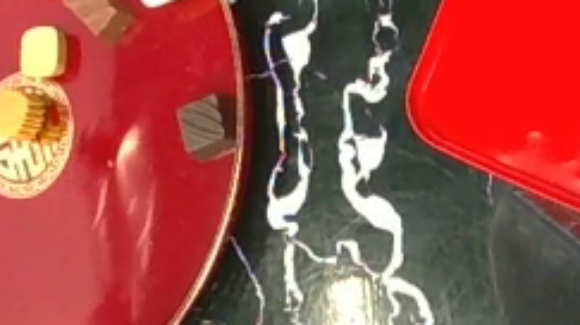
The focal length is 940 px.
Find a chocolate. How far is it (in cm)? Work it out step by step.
Position in the image: (208, 120)
Edges: (202, 99), (216, 157)
Size in pixels = √((216 - 202)² + (157 - 99)²) = 60 px
Real size ≈ 2.8 cm
Distance = focal length · real size / size in pixels = 940 · 2.8 / 60 = 43.9 cm
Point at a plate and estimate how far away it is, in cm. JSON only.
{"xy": [91, 228], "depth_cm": 48.5}
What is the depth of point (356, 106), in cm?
42.8
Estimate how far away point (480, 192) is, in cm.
39.5
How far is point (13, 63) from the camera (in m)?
0.530
